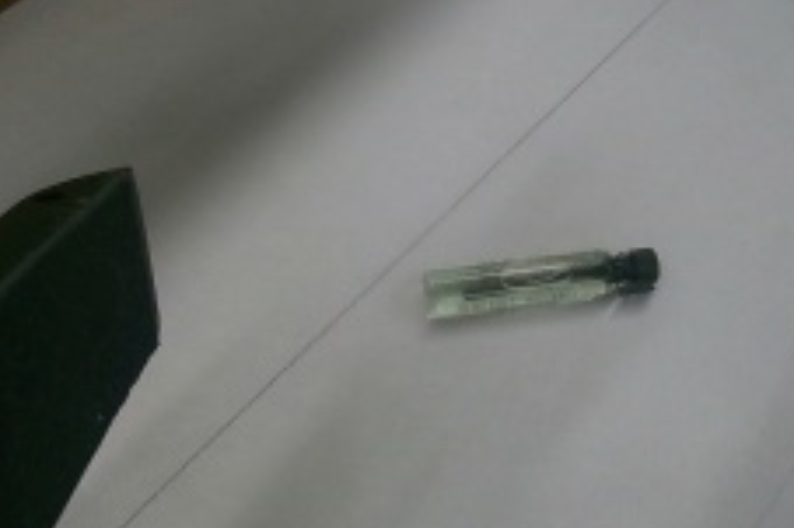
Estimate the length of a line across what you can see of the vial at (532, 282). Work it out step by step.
Actual size ~ 5.0 cm
Endpoints: (429, 295), (658, 267)
Apparent size = sqrt((658 - 429)**2 + (295 - 267)**2) = 231 px
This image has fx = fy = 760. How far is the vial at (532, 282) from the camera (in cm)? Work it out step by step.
Depth = focal length * actual size / apparent size = 760 * 5.0 / 231 = 16.5 cm
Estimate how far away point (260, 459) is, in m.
0.151
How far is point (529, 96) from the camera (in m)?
0.193
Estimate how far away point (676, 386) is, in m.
0.162
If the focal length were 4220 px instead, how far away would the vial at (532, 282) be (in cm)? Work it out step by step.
Depth = focal length * actual size / apparent size = 4220 * 5.0 / 231 = 91.3 cm
